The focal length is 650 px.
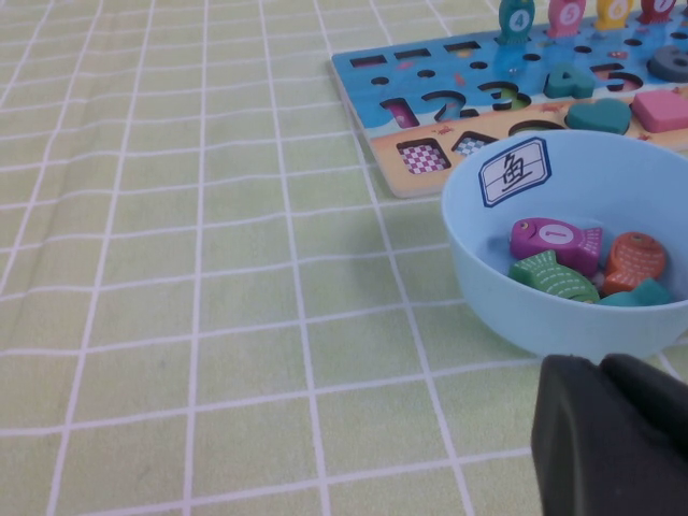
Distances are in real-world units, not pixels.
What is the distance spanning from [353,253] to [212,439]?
5.23 inches

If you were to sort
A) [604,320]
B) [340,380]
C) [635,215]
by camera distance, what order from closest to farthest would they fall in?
[604,320]
[340,380]
[635,215]

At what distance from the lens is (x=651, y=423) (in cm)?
9.0

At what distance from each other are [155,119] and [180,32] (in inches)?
6.67

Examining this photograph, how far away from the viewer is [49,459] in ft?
0.904

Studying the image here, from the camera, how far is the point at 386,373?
29.7cm

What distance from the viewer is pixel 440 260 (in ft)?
1.166

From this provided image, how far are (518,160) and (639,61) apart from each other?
0.788ft

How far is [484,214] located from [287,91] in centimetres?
23.9

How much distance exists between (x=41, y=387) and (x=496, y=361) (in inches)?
8.26

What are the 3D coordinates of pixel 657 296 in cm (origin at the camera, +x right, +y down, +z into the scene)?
(13.7, 1.4, 29.1)

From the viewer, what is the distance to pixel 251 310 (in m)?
0.336

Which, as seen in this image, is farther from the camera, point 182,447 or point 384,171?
point 384,171

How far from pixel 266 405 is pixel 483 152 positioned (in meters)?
0.170

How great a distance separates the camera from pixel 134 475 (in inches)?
10.49

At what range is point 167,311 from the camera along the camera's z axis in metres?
0.340

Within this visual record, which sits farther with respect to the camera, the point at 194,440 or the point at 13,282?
the point at 13,282

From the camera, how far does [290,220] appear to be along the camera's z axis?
391 mm

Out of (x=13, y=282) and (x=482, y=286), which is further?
(x=13, y=282)

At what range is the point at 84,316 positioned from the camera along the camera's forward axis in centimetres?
34.0

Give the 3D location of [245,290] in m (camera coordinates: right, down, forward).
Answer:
(-0.054, 0.014, 0.347)

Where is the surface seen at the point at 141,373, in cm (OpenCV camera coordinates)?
(-9.6, 5.1, 30.8)

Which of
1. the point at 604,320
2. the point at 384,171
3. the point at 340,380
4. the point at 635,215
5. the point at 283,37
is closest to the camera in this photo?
the point at 604,320
